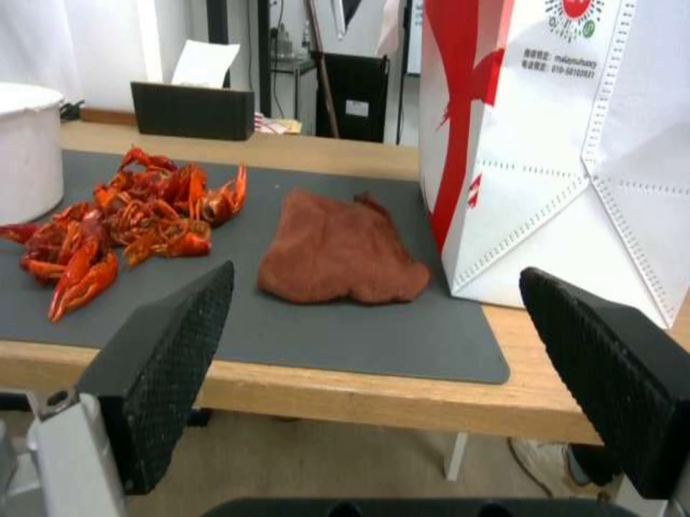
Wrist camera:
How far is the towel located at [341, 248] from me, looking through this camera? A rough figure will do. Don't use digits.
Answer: Thirty-five centimetres
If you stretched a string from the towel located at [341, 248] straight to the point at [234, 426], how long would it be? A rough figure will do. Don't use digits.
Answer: Ninety-nine centimetres
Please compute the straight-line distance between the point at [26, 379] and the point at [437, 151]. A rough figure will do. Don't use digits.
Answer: Thirty-nine centimetres
